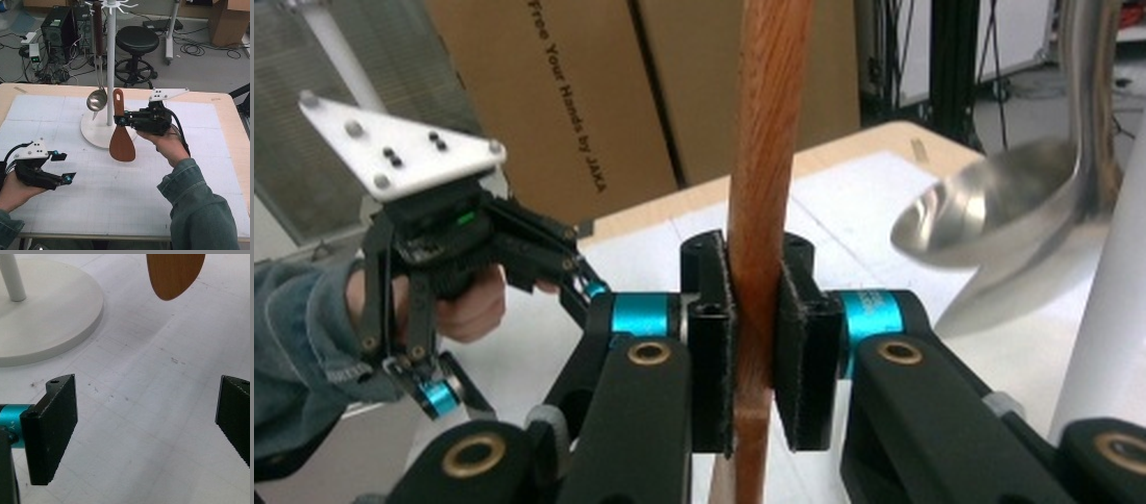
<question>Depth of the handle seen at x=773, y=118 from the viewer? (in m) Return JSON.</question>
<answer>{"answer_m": 0.08}</answer>
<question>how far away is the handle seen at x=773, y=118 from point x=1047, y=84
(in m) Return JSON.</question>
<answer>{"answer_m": 2.76}</answer>
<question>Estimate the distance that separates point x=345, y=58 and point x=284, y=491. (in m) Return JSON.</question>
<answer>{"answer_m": 1.49}</answer>
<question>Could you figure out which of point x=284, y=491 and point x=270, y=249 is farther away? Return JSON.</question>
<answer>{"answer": "point x=270, y=249"}</answer>
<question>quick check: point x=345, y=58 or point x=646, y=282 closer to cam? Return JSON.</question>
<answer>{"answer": "point x=646, y=282"}</answer>
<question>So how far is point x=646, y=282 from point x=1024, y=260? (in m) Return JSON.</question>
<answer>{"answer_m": 0.32}</answer>
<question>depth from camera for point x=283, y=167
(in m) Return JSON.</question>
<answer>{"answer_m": 2.40}</answer>
